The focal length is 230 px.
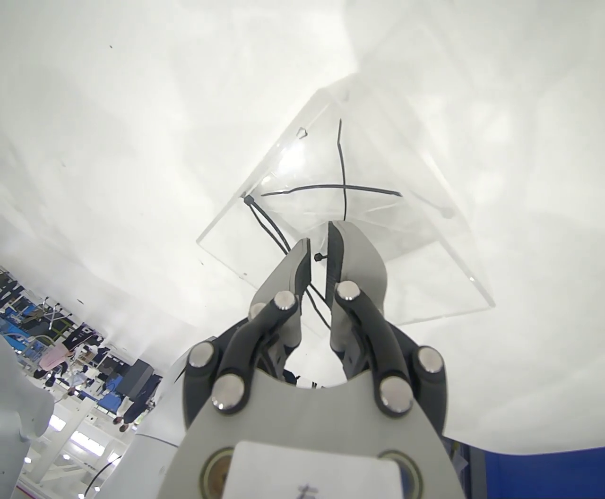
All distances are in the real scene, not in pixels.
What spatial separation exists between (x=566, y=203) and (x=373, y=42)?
0.102m

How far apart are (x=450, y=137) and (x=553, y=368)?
0.657 feet

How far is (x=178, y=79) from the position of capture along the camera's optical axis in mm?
103

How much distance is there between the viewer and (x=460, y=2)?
0.206 ft

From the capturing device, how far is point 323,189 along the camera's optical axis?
121mm

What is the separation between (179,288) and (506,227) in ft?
0.983

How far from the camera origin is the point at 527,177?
0.089 meters

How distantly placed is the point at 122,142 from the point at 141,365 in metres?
4.744

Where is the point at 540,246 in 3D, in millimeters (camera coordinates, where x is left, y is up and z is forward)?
(-110, -1, 106)

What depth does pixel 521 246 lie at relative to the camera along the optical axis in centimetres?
10.9

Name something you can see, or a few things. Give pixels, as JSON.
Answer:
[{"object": "clear acrylic plate", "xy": [416, 245]}]

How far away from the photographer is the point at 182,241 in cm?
19.4

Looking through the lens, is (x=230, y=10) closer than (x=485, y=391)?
Yes

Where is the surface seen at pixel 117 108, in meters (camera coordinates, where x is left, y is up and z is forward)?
(0.117, 0.081, 0.123)

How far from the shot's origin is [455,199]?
10.4 centimetres

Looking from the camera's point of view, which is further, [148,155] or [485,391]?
[485,391]

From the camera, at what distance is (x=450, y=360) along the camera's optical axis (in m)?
0.191
